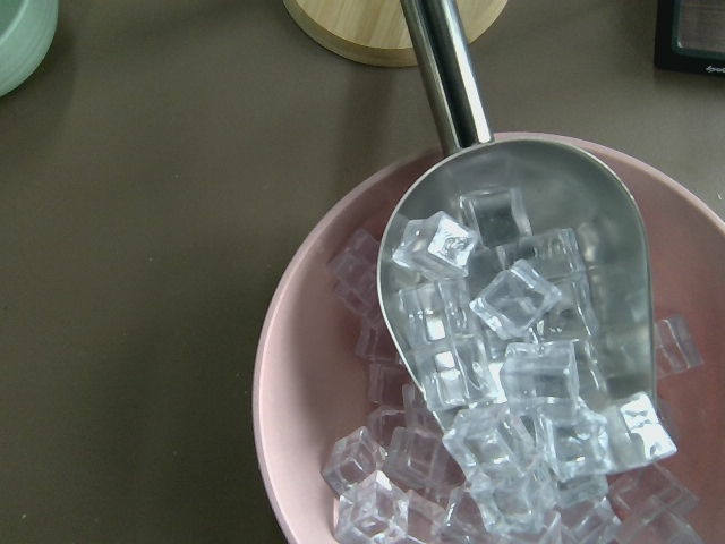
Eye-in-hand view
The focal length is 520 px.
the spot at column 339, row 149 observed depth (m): 0.31
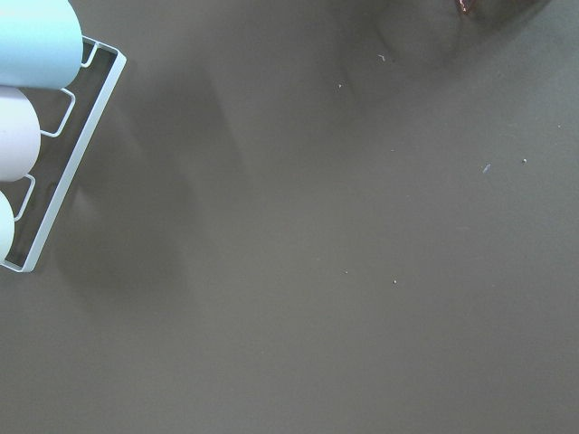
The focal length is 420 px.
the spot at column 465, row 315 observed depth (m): 0.36
